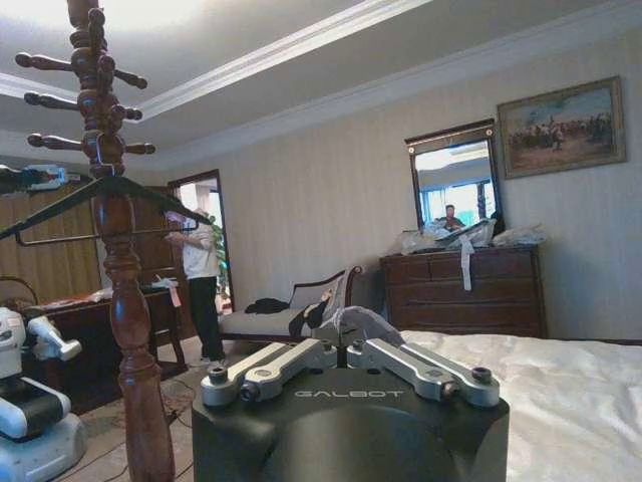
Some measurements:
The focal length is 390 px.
The depth at the surface at (x=525, y=165) is 312 cm.
The range from the camera to the surface at (x=169, y=176) is 529 cm.
The depth of the surface at (x=488, y=170) minus the depth of the surface at (x=26, y=328) comes out to 88 cm.
The distance separating the surface at (x=600, y=146) and the surface at (x=30, y=293) is roughly 565 cm.
Of the surface at (x=30, y=293) and the surface at (x=600, y=146), nearest the camera position is the surface at (x=600, y=146).
In this image, the depth of the surface at (x=275, y=115) is roughly 431 cm.
